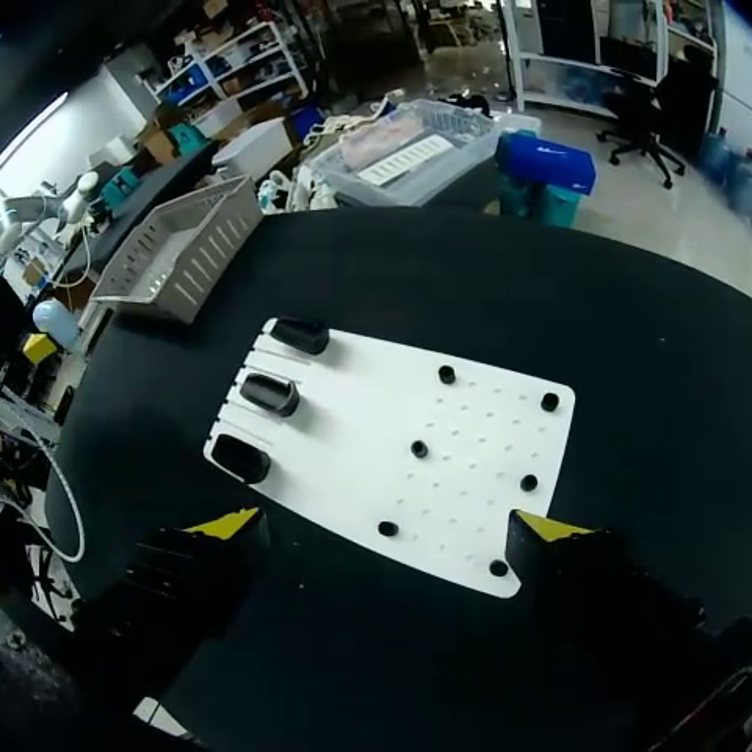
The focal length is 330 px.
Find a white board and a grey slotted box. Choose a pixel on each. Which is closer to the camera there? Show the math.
White board: at (347, 470), depth ≈ 24.3 cm
Grey slotted box: at (159, 254), depth ≈ 53.9 cm
Depths: 24.3 < 53.9
Closer: white board
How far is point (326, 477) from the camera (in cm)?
24.5
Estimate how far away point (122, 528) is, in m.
0.29
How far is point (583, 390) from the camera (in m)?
0.23
